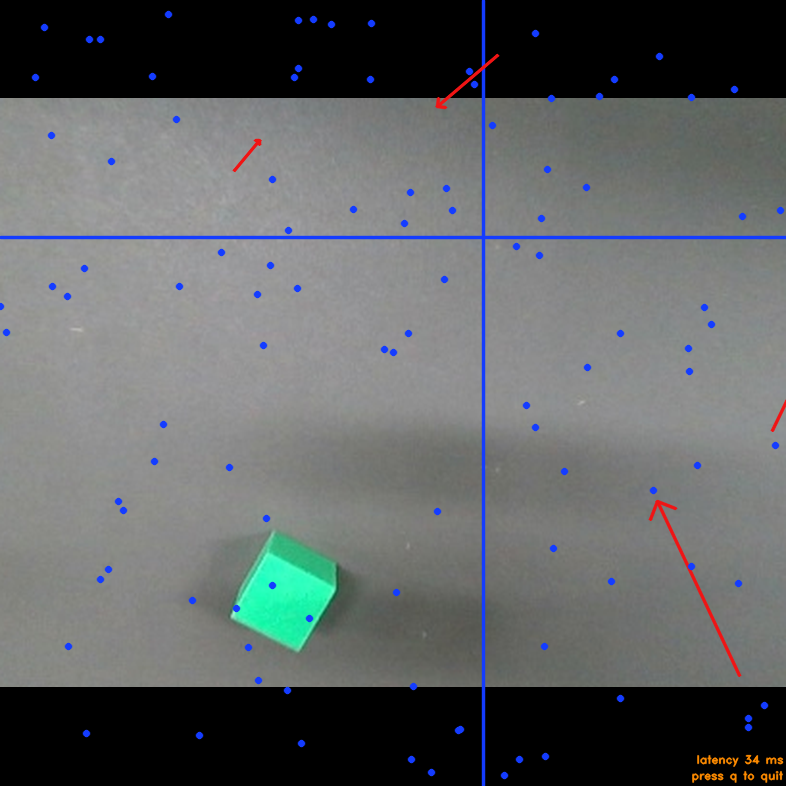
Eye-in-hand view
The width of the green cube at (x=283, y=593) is 0.04 m.
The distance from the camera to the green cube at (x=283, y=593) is 0.33 m.
